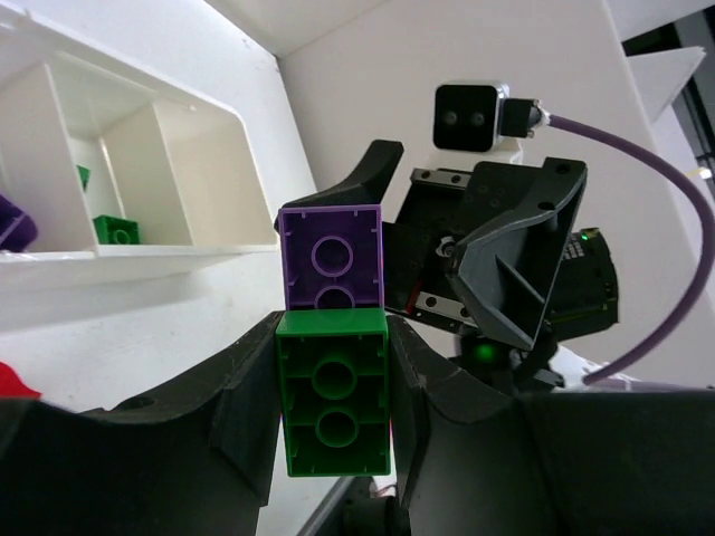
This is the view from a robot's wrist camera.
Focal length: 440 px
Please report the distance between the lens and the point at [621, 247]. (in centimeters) 69.5 cm.
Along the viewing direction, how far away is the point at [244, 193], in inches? 16.5 in.
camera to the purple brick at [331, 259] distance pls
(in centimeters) 14.5 cm.
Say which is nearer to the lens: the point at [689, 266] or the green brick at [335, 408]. The green brick at [335, 408].
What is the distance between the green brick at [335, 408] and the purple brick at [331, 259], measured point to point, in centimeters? 4.7 cm.
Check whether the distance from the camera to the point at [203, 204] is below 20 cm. No.
